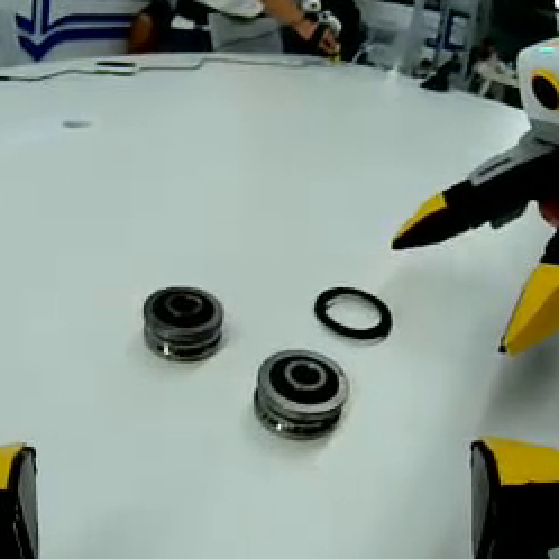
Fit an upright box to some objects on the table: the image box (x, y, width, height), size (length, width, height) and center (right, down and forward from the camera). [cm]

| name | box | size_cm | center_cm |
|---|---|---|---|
| metal bearing | [254, 350, 94, 88] | [3.8, 3.4, 2.1] | [1.0, 5.4, 21.0] |

